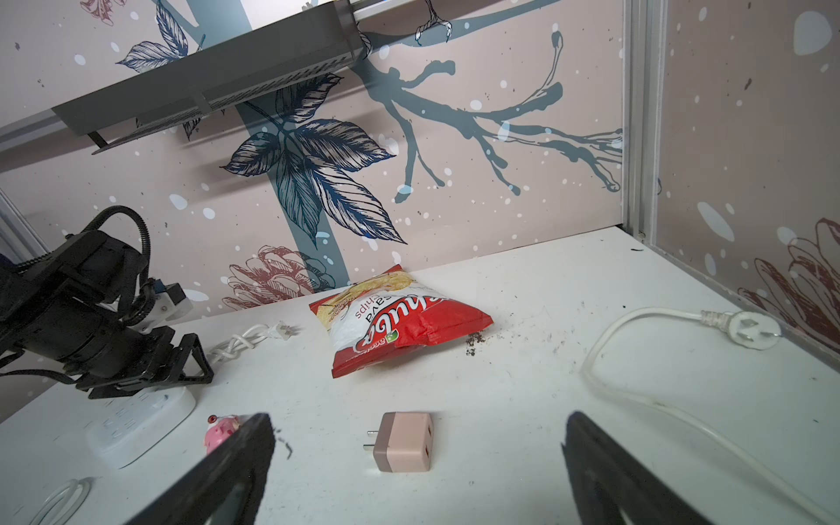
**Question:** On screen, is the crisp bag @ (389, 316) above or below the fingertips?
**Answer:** In the photo, the crisp bag @ (389, 316) is above the fingertips.

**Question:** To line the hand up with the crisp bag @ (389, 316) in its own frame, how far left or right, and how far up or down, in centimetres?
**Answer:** It's 3.2cm left and 13.7cm down in the gripper's frame.

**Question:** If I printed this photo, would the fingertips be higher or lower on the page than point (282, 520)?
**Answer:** The fingertips are higher in the photo.

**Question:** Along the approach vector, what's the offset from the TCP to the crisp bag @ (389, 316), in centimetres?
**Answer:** About 23.4cm, forward only.

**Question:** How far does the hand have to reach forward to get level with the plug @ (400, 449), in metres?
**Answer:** Around 0.092m to go.

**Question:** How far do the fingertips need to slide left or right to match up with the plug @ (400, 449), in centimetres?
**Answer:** Roughly 1.3cm left.

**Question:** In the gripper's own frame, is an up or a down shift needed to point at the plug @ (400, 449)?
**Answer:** In gripper coordinates, the vertical direction toward the plug @ (400, 449) is down.

